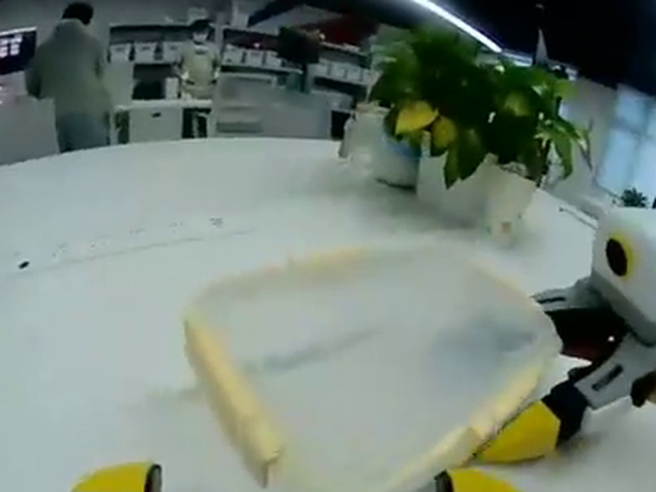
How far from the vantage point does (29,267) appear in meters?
0.246

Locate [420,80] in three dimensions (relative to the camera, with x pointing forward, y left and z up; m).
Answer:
(0.454, -0.131, 0.237)

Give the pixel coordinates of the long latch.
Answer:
(230, 393)

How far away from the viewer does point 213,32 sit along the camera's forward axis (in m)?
4.754

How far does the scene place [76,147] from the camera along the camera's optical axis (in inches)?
72.61

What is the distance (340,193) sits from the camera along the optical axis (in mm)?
574

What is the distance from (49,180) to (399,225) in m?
0.589

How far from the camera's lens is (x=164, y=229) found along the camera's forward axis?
353 mm

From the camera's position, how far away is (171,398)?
0.167 metres

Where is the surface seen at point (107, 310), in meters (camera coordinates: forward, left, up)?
(0.220, 0.159, -0.042)

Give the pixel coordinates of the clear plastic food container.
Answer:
(374,359)

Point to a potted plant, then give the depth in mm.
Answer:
[467, 98], 438 mm

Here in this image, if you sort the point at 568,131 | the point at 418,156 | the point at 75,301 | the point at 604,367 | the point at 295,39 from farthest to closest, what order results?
the point at 295,39, the point at 418,156, the point at 568,131, the point at 75,301, the point at 604,367

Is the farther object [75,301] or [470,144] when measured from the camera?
[470,144]

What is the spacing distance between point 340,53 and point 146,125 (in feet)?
14.291

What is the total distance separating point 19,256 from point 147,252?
0.147m

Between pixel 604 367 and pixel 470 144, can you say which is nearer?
pixel 604 367

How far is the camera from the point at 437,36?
0.443 metres

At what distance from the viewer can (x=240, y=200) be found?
465mm

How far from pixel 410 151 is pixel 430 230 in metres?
0.212
